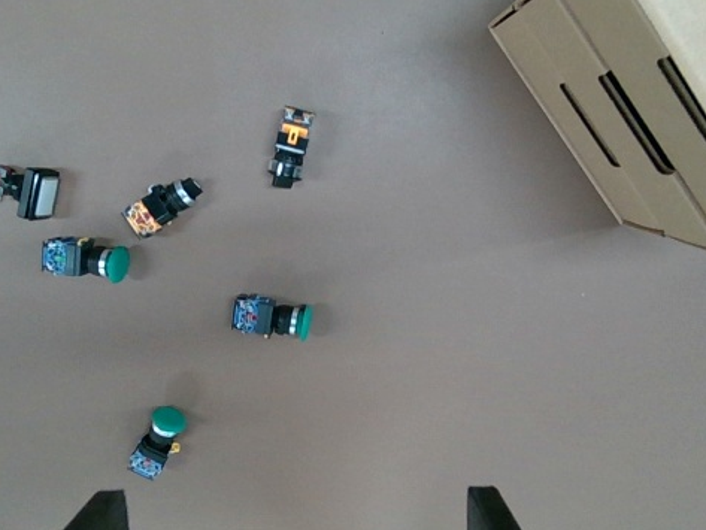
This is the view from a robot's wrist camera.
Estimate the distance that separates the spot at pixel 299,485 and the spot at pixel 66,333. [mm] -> ~311 millimeters
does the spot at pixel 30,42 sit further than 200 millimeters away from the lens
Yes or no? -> Yes
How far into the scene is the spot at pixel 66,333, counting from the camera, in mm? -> ~613 millimeters
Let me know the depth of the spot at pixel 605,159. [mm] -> ~524 millimeters
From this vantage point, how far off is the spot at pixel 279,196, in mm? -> ~587 millimeters
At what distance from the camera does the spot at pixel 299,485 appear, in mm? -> ~658 millimeters
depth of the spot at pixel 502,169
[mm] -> ~586 millimeters
